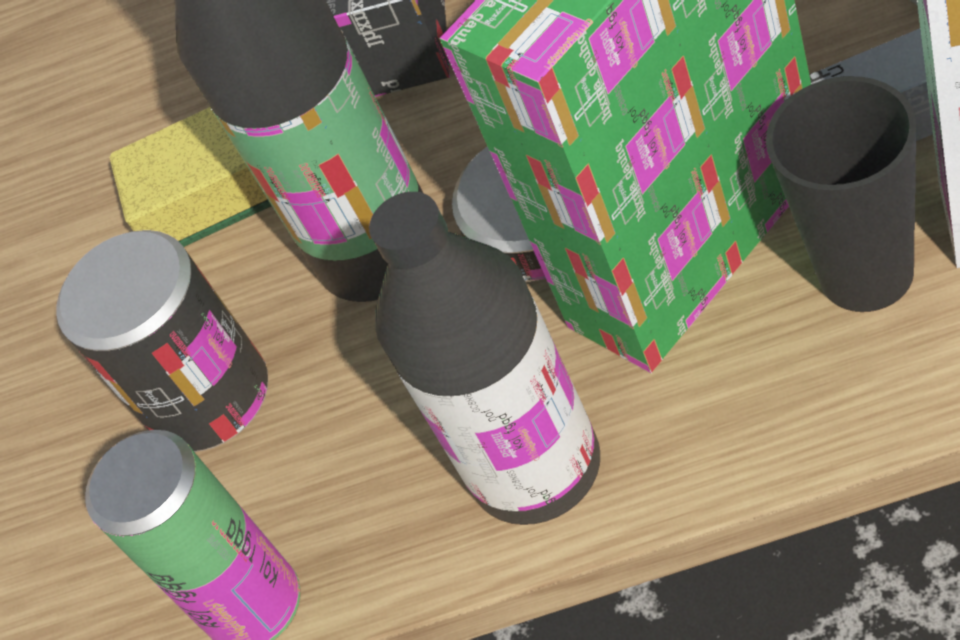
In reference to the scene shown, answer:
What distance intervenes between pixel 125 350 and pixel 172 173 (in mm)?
185

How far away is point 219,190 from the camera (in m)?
0.974

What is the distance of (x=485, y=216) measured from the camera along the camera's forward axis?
2.944ft

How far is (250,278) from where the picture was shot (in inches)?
38.19

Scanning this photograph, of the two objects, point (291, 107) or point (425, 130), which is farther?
point (425, 130)

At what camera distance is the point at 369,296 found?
930 mm

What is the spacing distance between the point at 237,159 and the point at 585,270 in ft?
0.868

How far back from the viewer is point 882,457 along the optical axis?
2.582 ft

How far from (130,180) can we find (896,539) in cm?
81.6

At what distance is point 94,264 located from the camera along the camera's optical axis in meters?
0.855

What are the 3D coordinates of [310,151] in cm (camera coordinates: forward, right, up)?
(83.3, -8.5, 8.4)

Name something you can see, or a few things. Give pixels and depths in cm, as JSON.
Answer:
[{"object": "box", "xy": [633, 147], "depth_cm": 75.1}, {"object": "bottle", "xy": [481, 365], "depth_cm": 71.3}]

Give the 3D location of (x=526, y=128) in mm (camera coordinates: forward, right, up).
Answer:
(721, 20, 83)

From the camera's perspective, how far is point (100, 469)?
2.448ft

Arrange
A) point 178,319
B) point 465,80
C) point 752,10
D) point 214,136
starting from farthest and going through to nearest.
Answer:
1. point 214,136
2. point 178,319
3. point 752,10
4. point 465,80

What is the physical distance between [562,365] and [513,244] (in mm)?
123

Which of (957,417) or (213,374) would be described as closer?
(957,417)

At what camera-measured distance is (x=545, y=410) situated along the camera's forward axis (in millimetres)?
760
